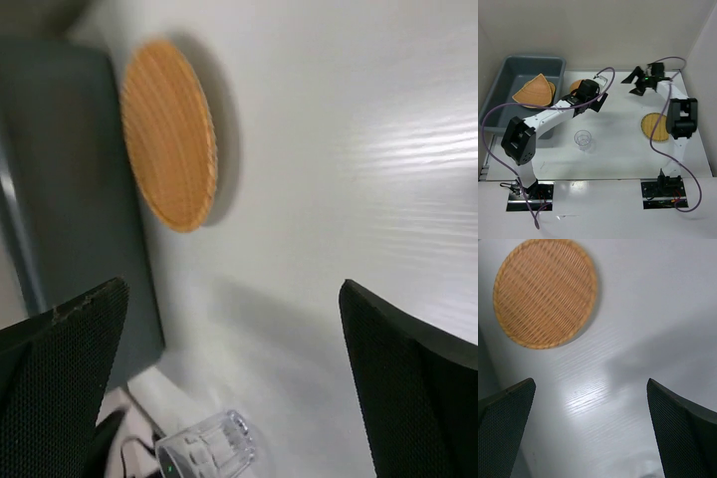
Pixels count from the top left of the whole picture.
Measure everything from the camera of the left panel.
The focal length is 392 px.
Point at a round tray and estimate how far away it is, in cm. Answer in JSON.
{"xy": [169, 134], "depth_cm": 38.9}
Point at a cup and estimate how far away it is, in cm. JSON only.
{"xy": [209, 448], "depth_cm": 42.6}
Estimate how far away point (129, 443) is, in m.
0.899
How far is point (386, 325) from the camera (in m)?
0.096
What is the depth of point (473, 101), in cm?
17.3
